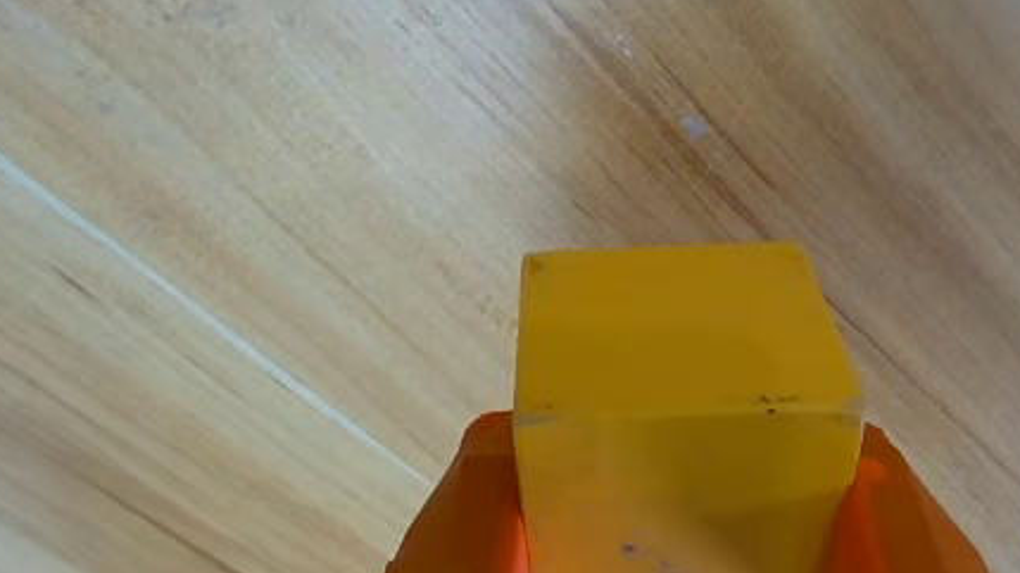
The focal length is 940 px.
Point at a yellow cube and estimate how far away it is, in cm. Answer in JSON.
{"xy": [688, 388], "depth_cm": 11.3}
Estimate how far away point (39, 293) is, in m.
0.190
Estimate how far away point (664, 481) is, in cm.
11.7
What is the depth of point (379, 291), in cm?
18.7
